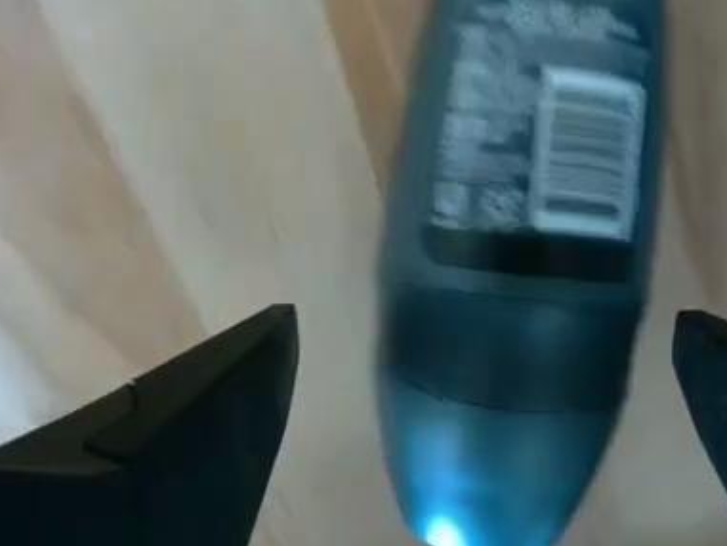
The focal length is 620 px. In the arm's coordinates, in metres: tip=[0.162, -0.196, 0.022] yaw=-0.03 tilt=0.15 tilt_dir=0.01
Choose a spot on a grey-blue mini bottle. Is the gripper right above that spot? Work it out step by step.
Grey-blue mini bottle: pixel (527, 203)
Spot straight below the gripper: (489, 333)
Offset right in the image: about 0.003 m
Offset up in the image: about 0.027 m
Image right, in the arm's axes = (cos(yaw), sin(yaw)) = (cos(-0.03), sin(-0.03)) = (1.000, -0.030)
Image up, in the arm's axes = (-sin(yaw), cos(yaw)) = (0.030, 1.000)
Move = offset right * image right + offset up * image up = 0.003 * (1.000, -0.030) + 0.027 * (0.030, 1.000) = (0.004, 0.027) m
Target = tip + move = (0.162, -0.196) + (0.004, 0.027) = (0.166, -0.169) m
Distance to move = sqrt(0.004^2 + 0.027^2) = 0.027 m
Lined up (within 0.02 m)? 0.027 >= 0.02, so no
